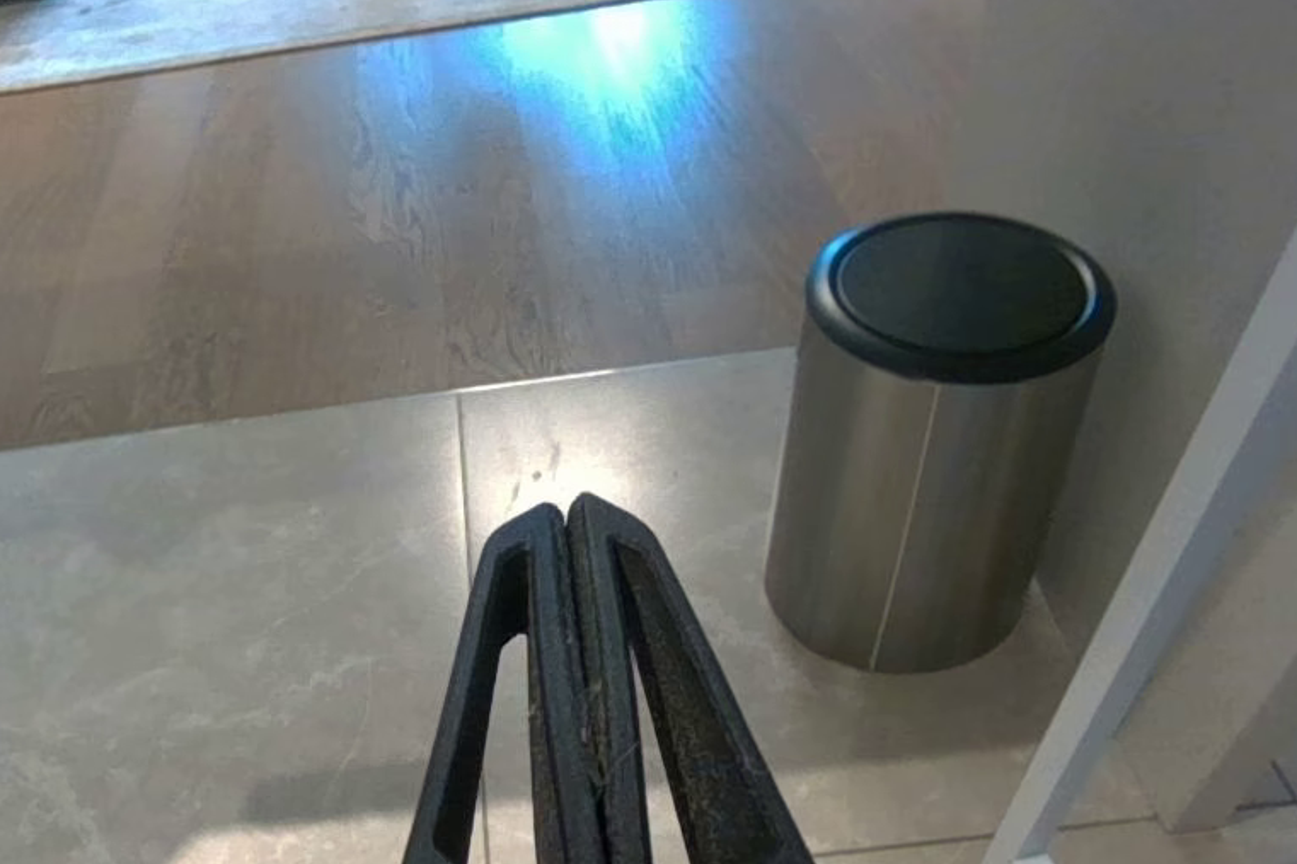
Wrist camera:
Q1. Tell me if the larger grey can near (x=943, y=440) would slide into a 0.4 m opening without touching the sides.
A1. yes

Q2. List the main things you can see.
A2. Gripper, bin, tiles, wood floor, rug edge, wall

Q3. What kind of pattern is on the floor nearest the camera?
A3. Pale marble-like veins

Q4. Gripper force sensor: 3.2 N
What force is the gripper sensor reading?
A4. The gripper force sensor reads 3.2 N.

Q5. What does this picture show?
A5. A closed black gripper points out over a floor of tile and wood, with a round metal bin standing next to a wall.

